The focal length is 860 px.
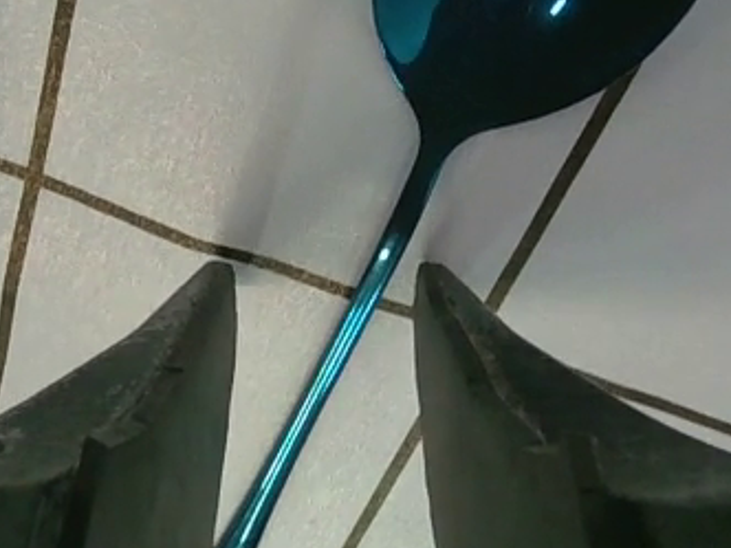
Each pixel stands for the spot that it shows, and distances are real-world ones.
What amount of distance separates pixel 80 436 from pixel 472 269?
0.084 m

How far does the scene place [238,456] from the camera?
18.2 centimetres

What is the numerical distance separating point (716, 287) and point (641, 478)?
9.1cm

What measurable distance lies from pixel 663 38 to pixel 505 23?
0.021m

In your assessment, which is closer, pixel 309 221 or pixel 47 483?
pixel 47 483

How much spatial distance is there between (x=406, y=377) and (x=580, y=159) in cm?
5.4

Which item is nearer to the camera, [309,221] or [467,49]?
[467,49]

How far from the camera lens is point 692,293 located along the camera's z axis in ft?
0.485

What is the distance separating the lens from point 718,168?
0.134 m

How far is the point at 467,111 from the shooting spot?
124 millimetres

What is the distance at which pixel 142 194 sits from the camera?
146 millimetres

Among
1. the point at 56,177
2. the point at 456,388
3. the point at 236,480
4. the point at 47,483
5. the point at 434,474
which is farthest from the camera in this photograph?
the point at 236,480

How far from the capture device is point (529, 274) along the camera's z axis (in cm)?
14.9

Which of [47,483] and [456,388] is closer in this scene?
[47,483]

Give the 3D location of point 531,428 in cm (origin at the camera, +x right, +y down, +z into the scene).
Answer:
(1.5, 1.4, 8.2)

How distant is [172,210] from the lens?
0.484 feet

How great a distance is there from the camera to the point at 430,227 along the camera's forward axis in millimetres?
145

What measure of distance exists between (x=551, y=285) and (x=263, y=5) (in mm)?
68

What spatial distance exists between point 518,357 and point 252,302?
0.068 metres

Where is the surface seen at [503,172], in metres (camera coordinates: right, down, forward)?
(0.022, -0.016, 0.138)

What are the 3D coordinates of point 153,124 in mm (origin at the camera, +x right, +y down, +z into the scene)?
(-35, -25, 138)

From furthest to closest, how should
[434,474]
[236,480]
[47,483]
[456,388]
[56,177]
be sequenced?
[236,480] → [56,177] → [434,474] → [456,388] → [47,483]

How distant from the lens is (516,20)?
10.9 centimetres
